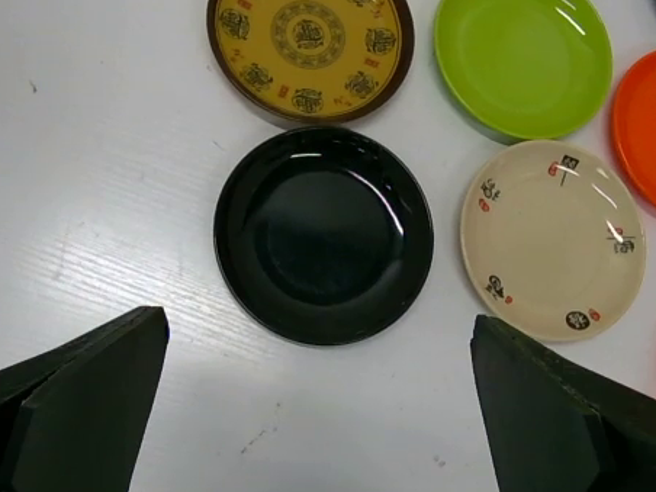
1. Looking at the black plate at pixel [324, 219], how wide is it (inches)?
Edge to edge, the black plate at pixel [324, 219] spans 5.8 in.
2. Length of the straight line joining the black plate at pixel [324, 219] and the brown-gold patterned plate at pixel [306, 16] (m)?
distance from the black plate at pixel [324, 219] to the brown-gold patterned plate at pixel [306, 16] is roughly 0.155 m
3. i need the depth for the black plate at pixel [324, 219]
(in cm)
The distance between the lens and the black plate at pixel [324, 219] is 39.7 cm.
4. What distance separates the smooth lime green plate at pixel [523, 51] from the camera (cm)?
The estimated depth of the smooth lime green plate at pixel [523, 51] from the camera is 45.2 cm.
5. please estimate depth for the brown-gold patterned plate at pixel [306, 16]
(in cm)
Along the camera's viewing axis, the brown-gold patterned plate at pixel [306, 16] is 42.1 cm out.
